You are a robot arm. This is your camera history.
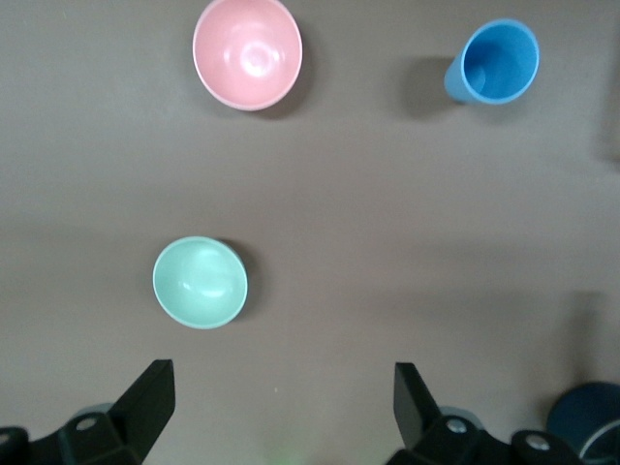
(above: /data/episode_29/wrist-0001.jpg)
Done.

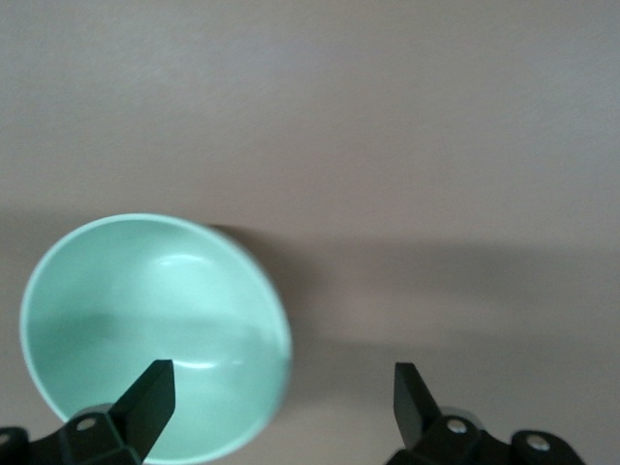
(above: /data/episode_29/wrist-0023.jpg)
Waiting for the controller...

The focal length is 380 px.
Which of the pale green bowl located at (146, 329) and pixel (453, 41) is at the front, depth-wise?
pixel (453, 41)
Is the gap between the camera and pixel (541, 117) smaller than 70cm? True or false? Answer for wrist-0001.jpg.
True
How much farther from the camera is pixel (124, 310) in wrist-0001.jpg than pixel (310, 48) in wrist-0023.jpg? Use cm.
39.4
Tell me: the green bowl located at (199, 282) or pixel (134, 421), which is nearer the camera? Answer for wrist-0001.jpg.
pixel (134, 421)
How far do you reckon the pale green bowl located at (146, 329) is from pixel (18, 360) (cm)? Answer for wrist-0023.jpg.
10.0
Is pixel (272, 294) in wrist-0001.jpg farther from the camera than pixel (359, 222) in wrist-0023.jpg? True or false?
True
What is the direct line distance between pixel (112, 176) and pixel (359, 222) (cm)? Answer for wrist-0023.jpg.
14.9
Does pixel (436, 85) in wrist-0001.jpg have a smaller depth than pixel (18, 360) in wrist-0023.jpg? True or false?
False
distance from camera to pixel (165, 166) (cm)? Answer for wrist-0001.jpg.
54.5
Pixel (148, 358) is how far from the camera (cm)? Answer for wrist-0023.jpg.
23.2
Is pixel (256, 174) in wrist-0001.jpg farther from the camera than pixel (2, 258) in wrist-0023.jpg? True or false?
True
